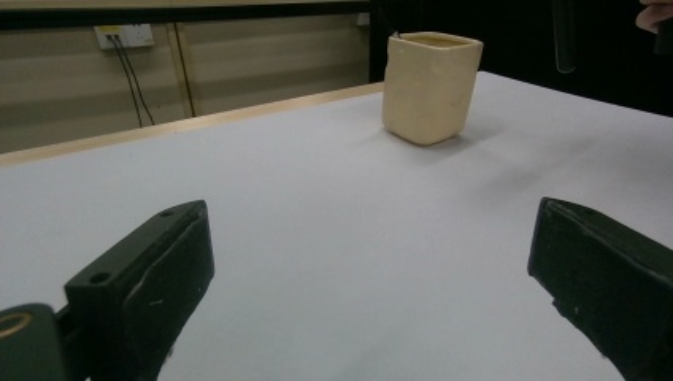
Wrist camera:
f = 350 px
Q: Please work out how wide the cup seen at column 429, row 86 is.
A: Maybe 3.8 inches.
